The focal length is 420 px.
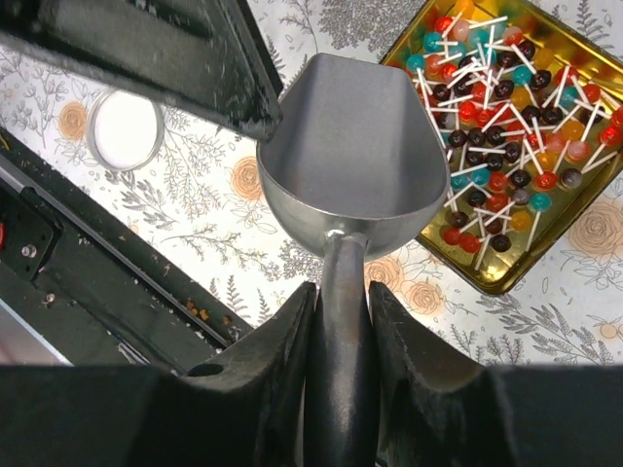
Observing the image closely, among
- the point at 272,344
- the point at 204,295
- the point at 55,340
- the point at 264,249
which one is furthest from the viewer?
the point at 55,340

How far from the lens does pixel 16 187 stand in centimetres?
48.8

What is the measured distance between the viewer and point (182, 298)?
44.0 centimetres

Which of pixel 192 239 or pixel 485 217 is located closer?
pixel 485 217

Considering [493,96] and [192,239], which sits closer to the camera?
[493,96]

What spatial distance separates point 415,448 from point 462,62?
12.57 inches

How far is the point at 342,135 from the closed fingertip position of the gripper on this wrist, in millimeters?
101

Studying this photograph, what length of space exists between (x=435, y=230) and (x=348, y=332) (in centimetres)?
23.8

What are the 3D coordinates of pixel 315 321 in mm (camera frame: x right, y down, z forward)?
(1, 25, 119)

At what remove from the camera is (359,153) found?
214 mm

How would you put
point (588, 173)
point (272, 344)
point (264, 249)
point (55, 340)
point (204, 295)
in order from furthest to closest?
point (55, 340) → point (204, 295) → point (264, 249) → point (588, 173) → point (272, 344)

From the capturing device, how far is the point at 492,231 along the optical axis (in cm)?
31.2

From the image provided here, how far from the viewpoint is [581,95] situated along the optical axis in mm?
284

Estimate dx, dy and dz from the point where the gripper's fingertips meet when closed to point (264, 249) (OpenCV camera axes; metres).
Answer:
(-0.054, -0.005, 0.243)

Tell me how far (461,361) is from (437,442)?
0.085 feet

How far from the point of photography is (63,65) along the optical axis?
11.9 cm

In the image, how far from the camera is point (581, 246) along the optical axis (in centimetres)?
30.3

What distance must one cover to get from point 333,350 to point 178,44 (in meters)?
0.099

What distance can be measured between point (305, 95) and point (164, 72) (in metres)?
0.105

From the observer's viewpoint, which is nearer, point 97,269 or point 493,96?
point 493,96

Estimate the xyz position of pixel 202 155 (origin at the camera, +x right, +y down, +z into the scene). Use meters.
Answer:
(-0.102, -0.075, 0.411)

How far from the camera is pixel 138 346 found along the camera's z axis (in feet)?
1.433

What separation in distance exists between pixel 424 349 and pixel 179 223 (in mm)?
371

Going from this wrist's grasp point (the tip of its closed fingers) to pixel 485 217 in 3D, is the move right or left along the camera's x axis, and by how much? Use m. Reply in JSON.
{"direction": "right", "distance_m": 0.123}

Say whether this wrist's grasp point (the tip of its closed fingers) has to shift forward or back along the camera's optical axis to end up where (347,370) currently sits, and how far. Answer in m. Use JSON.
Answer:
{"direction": "back", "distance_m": 0.046}

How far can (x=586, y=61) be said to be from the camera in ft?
0.914

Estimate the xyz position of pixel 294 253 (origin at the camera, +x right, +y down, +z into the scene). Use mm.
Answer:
(-15, 18, 381)
